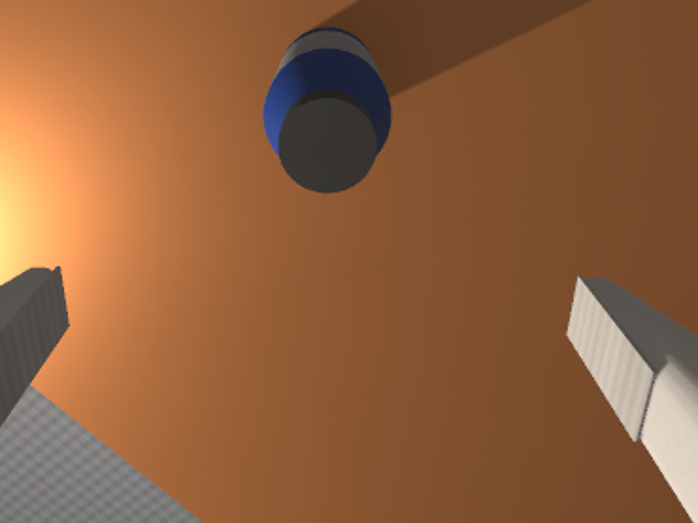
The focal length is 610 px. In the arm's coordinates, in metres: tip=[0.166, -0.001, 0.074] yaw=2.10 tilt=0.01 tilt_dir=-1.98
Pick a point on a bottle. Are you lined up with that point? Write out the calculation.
Bottle: at (327, 118)
Spot straight below the gripper: (322, 174)
Error right in the picture: about 0.001 m
Error up in the picture: about 0.018 m
Picture right, in the arm's axes = (cos(yaw), sin(yaw)) = (cos(2.10), sin(2.10)) = (-0.505, 0.863)
Picture up, in the arm's axes = (-sin(yaw), cos(yaw)) = (-0.863, -0.505)
Move = error right * picture right + error up * picture up = 0.001 * (-0.505, 0.863) + 0.018 * (-0.863, -0.505) = (-0.016, -0.008) m
Goal = tip + move = (0.166, -0.001) + (-0.016, -0.008) = (0.150, -0.009) m
Distance to move = sqrt((-0.016)^2 + (-0.008)^2) = 0.018 m
Lined up (within 0.02 m)? 0.018 < 0.02, so yes
